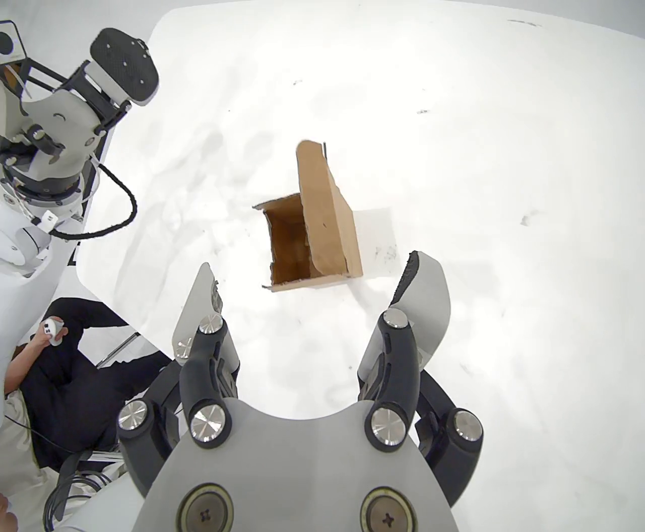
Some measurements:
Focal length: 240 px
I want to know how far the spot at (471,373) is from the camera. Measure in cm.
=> 23.6
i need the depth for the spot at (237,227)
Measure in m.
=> 0.358
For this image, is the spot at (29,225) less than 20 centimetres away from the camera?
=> nope
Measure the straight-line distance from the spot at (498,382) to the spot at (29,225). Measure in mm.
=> 508
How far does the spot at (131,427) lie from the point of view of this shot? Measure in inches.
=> 2.8
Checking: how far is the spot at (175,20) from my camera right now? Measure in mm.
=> 441
